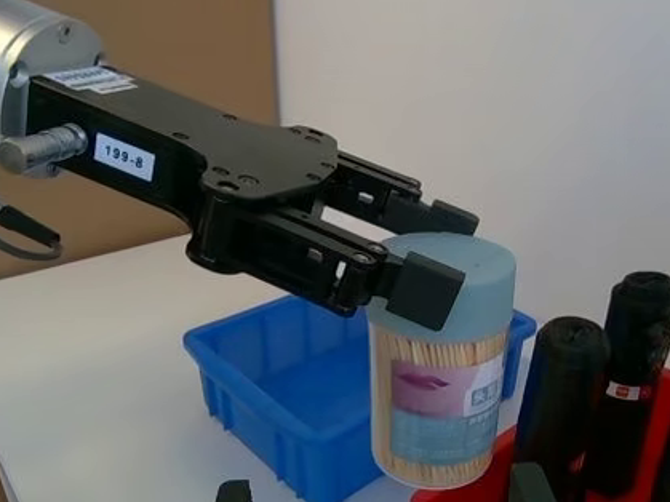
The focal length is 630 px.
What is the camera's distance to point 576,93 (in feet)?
1.81

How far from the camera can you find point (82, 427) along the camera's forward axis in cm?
50.9

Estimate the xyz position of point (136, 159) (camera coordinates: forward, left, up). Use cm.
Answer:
(20.4, 6.2, 2.9)

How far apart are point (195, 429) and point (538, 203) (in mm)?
382

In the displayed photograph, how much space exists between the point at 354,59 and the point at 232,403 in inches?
18.25

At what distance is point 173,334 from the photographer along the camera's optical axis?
63.2cm

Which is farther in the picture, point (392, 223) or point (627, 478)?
point (627, 478)

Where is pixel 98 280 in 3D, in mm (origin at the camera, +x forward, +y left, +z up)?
(745, 275, -35)

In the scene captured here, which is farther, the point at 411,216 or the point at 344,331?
the point at 344,331

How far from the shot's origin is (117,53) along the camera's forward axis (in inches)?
30.27

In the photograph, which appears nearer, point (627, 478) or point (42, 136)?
point (42, 136)

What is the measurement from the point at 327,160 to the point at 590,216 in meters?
0.42

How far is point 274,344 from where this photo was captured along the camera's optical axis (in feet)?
1.81

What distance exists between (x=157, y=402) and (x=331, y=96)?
45.9cm

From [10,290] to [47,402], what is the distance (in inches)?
9.45

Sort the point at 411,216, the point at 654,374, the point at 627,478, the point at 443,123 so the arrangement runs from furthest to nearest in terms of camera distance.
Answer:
1. the point at 443,123
2. the point at 627,478
3. the point at 654,374
4. the point at 411,216

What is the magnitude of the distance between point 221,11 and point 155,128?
0.69 meters

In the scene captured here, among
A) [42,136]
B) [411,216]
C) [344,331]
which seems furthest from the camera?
[344,331]

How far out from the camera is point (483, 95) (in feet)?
2.07

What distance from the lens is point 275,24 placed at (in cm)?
87.6

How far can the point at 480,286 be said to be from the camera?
18.9cm

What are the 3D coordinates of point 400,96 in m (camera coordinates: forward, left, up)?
(0.724, -0.075, 0.174)

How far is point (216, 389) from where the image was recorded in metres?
0.49
